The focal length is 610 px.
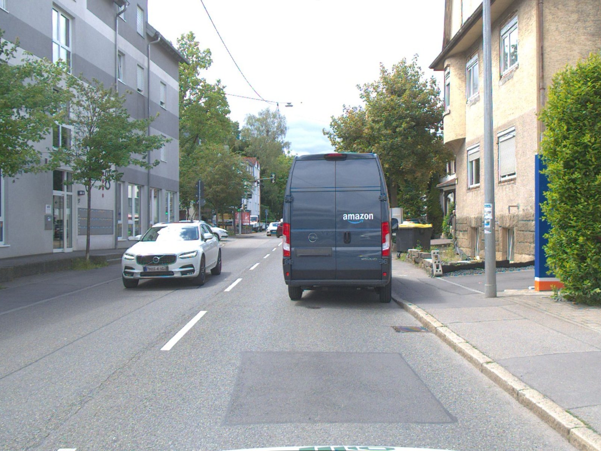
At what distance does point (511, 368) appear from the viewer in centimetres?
594

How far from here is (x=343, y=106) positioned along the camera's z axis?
99.5 feet

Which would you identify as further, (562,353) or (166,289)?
(166,289)

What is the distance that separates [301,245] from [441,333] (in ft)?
11.4

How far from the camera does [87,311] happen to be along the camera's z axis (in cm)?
1099

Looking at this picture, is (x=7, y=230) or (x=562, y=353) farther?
(x=7, y=230)

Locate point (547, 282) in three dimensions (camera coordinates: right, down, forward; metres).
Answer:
(4.69, 1.04, 11.43)

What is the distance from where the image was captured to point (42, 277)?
56.7 feet

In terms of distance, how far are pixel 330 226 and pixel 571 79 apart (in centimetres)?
459

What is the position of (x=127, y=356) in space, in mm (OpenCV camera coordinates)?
(-1970, 1423, 6956)

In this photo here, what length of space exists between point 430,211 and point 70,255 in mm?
29474

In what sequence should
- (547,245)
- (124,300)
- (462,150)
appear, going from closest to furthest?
(547,245) < (124,300) < (462,150)

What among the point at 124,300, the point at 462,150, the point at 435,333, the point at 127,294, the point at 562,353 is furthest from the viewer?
the point at 462,150

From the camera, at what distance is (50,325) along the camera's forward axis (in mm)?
9667

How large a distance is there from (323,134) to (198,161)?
102 ft

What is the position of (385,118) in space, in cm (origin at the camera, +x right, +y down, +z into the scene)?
(410, -493, 2915)

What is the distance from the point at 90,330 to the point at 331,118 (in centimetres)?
2226

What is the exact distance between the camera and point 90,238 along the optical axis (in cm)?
2501

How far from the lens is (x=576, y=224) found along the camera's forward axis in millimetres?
9519

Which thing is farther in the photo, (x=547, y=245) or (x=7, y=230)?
(x=7, y=230)

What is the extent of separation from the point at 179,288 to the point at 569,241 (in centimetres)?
895

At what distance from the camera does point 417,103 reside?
2873 cm

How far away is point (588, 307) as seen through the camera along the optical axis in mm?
9097
